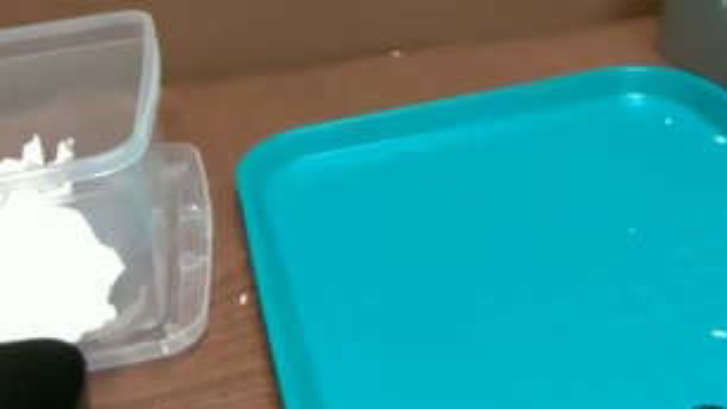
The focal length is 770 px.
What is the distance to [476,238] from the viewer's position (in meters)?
0.400

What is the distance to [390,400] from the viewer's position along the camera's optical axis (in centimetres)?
31.7

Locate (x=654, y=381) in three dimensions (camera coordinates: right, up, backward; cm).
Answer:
(11.3, -6.9, -31.5)

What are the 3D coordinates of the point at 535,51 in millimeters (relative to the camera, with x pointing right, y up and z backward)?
(130, 117, -595)

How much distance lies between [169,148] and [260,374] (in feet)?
0.666

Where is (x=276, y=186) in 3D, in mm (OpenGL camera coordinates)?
(-52, 11, -455)

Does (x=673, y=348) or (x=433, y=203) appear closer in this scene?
(x=673, y=348)

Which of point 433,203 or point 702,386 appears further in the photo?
point 433,203

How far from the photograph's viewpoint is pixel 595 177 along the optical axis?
1.439ft

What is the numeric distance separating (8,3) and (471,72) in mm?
350

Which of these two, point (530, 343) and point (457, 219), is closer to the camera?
point (530, 343)

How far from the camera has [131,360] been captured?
34.4 cm

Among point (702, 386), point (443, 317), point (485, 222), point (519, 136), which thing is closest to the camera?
point (702, 386)

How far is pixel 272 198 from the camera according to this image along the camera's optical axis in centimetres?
44.6

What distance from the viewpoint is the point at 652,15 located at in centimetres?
63.7

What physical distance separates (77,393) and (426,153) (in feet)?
0.824

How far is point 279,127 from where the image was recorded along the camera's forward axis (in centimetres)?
52.3

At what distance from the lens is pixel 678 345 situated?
0.329 m

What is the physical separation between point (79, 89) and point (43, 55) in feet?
0.093

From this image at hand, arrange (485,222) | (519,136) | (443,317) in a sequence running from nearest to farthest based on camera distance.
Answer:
(443,317) < (485,222) < (519,136)

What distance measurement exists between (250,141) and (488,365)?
0.246 metres

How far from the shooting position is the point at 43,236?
1.033ft

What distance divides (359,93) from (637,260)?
0.808 ft
